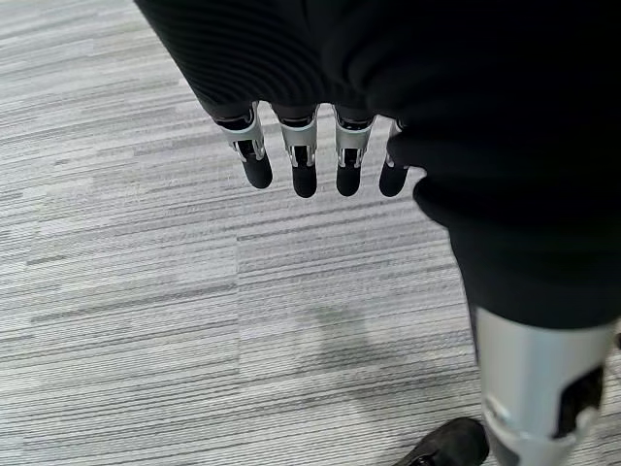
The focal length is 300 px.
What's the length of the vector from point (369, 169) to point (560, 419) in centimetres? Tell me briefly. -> Close to 61.0 cm.
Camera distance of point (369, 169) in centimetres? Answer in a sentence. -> Point (369, 169) sits about 64.3 cm away.
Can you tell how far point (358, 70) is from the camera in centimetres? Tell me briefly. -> Close to 6.2 cm.
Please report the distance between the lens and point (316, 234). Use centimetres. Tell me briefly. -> Maybe 59.1 cm.
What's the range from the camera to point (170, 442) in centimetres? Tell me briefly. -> Around 46.3 cm.
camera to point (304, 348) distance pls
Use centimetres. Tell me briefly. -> Somewhere near 50.8 cm.
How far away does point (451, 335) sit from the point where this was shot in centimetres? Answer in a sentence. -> It's about 50.0 cm away.
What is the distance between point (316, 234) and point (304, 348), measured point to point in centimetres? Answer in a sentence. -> I get 21.4 cm.
